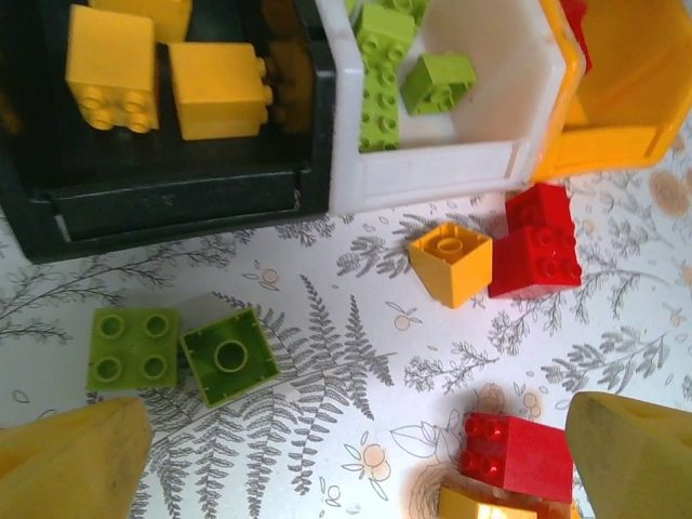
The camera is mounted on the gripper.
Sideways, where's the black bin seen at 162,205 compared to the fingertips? left by 7.5 cm
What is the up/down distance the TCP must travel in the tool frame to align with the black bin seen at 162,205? up by 1.9 cm
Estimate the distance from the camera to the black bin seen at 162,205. 16.4 cm
